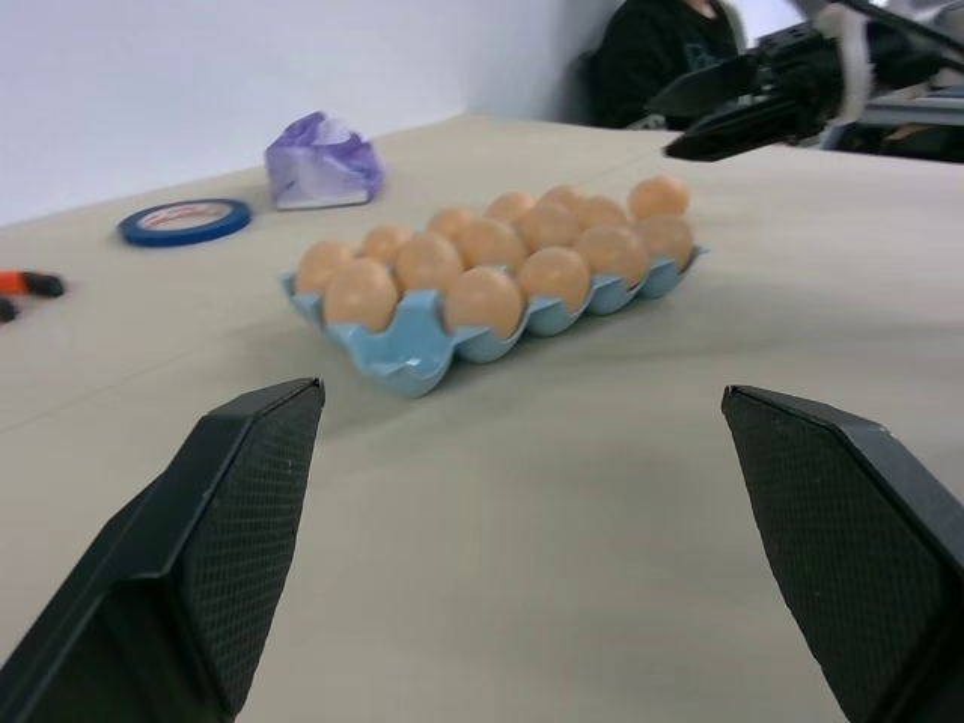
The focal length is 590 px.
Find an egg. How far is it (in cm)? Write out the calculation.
Location: (363, 292)
Opposite edges: (329, 288), (398, 300)
Size in the image = √((398 − 329)² + (300 − 288)²) = 70 px
Physical size ≈ 3.7 cm
Distance = focal length × physical size / size in the image = 590 × 3.7 / 70 = 31.2 cm
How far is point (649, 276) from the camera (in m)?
0.354
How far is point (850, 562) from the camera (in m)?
0.069
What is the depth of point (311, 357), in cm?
34.1
